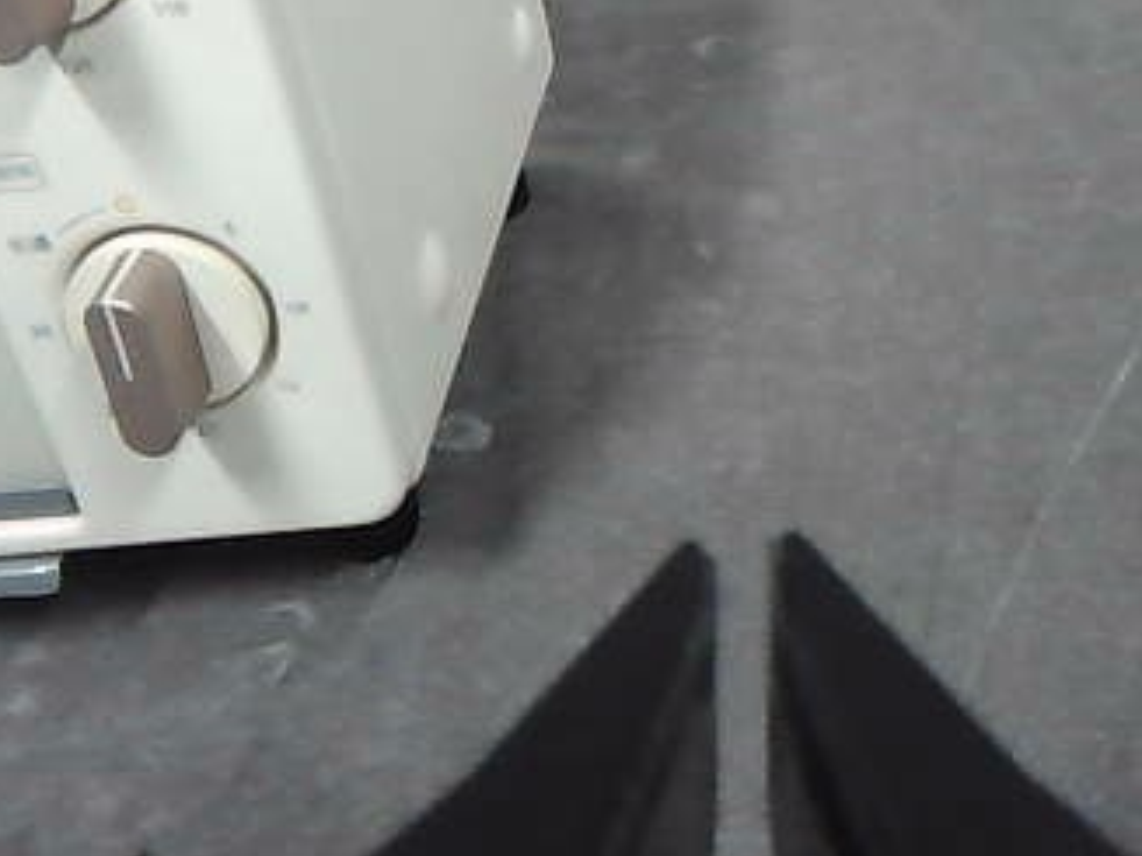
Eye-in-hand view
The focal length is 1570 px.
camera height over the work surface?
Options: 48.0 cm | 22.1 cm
22.1 cm
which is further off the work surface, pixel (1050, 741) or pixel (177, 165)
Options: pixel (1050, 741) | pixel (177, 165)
pixel (177, 165)
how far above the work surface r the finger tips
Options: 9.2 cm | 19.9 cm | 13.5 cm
13.5 cm
